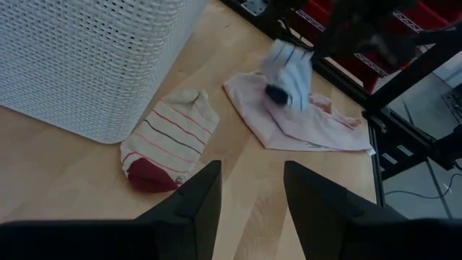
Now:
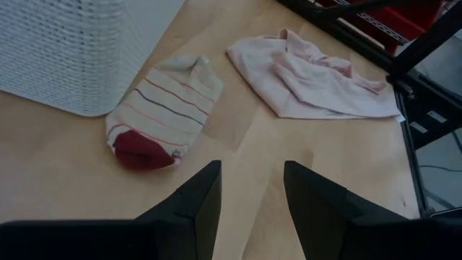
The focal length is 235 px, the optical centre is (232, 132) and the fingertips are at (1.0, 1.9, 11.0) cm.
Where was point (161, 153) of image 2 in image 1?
[166, 178]
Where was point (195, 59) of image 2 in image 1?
[196, 94]
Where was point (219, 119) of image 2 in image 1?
[214, 149]
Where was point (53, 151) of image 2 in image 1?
[76, 174]
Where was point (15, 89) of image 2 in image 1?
[48, 119]
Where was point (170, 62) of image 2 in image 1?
[176, 97]
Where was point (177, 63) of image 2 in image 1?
[182, 98]
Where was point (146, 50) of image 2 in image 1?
[157, 86]
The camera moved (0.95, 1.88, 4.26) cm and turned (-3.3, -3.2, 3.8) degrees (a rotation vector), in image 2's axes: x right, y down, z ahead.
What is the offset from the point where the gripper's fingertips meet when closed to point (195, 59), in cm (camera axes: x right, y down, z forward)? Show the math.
In image 1: (196, 94)
Lens distortion: small
Without the rotation = (196, 94) rotated by (3.3, 3.2, -3.8) degrees = (206, 82)
Parallax in y = 82 − 59 = 23 px
Pixels from centre = 82 − 132 = -50 px
Depth = (focal length × move down − pixels from centre × move ahead) ÷ parallax = (235 × 1.88 − (-50) × 4.26) ÷ 23 = (441.8 − (-213)) ÷ 23 = 654.8 ÷ 23 = 28.5 cm
Right of the camera = (x − centre x) × depth ÷ focal length = (195 − 232) × 28.5 ÷ 235 = -4.5 cm
Down from the camera = (y − centre y) × depth ÷ focal length = (59 − 132) × 28.5 ÷ 235 = -8.9 cm
From the fingertips = (right, down, depth) − fingertips = (-4.5, -8.9, 28.5) − (1.0, 1.9, 11.0) = (-5.5, -10.8, 17.5) cm
If I closed now, would that point be between the fingertips? no
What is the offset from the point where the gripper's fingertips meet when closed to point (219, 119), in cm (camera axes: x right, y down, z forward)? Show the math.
In image 1: (214, 149)
Lens distortion: small
Without the rotation = (214, 149) rotated by (3.3, 3.2, -3.8) degrees = (228, 136)
Parallax in y = 136 − 119 = 17 px
Pixels from centre = 136 − 132 = 4 px
Depth = (focal length × move down − pixels from centre × move ahead) ÷ parallax = (235 × 1.88 − 4 × 4.26) ÷ 17 = (441.8 − 17.04) ÷ 17 = 424.76 ÷ 17 = 25.0 cm
Right of the camera = (x − centre x) × depth ÷ focal length = (219 − 232) × 25.0 ÷ 235 = -1.4 cm
Down from the camera = (y − centre y) × depth ÷ focal length = (119 − 132) × 25.0 ÷ 235 = -1.4 cm
From the fingertips = (right, down, depth) − fingertips = (-1.4, -1.4, 25.0) − (1.0, 1.9, 11.0) = (-2.4, -3.3, 14.0) cm
If I closed now, would that point be between the fingertips? no
